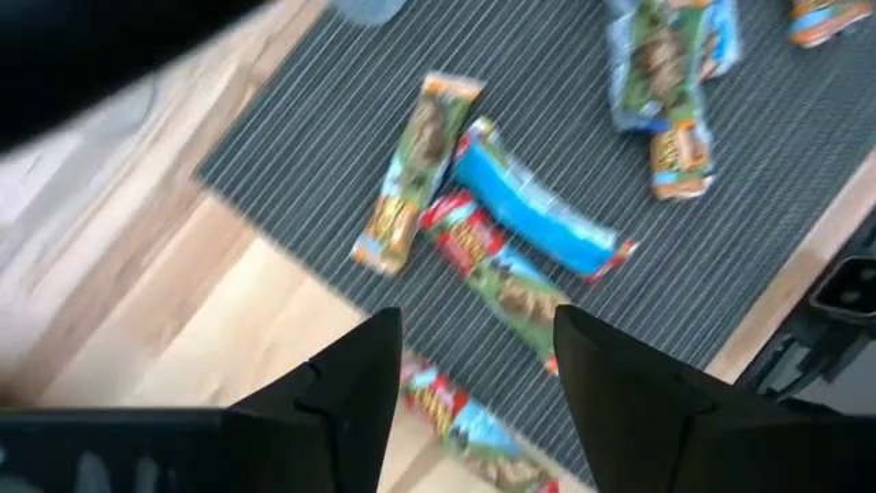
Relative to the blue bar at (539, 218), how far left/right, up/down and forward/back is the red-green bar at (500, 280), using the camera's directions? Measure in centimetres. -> left 2.5; down 3.9; forward 0.2
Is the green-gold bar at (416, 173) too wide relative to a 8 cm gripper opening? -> No.
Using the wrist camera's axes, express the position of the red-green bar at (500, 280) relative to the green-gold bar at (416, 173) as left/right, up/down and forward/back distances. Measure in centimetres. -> right 5.3; down 6.7; forward 0.6
